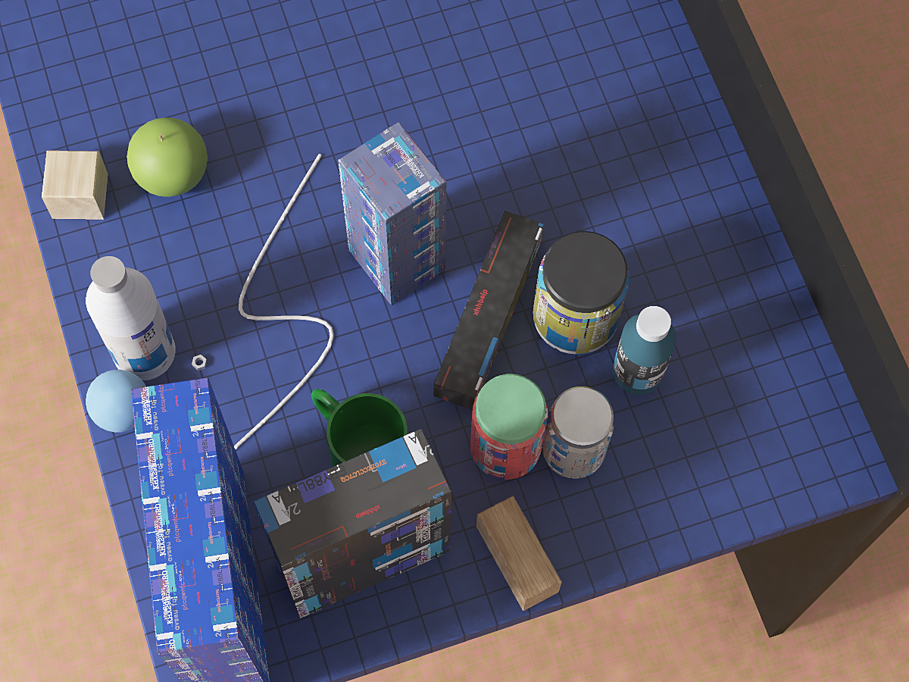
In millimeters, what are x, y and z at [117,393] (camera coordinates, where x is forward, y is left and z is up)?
(1542, 315, -49)

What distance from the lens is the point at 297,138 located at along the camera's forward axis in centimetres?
170.8

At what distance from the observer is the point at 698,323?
5.374ft

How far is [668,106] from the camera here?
1727 millimetres

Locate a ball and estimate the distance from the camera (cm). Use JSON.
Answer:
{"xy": [113, 400], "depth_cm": 154.1}

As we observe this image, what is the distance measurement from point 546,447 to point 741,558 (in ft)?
2.490

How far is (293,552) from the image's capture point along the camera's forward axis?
1.341m

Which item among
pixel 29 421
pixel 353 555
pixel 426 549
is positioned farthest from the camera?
pixel 29 421

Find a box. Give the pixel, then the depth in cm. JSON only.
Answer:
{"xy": [198, 536], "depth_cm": 128.3}

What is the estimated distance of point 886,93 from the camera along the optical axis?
2.507 m

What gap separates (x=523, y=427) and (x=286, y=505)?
0.237 meters

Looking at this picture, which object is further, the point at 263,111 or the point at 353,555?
the point at 263,111

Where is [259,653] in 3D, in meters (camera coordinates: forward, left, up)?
(1.434, 0.169, -0.271)

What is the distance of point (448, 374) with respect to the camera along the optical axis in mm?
1577

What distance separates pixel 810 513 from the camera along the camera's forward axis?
5.147ft

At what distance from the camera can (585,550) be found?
155.3cm

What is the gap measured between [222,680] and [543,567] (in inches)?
12.10

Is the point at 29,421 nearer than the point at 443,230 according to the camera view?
No

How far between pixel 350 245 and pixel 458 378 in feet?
0.598
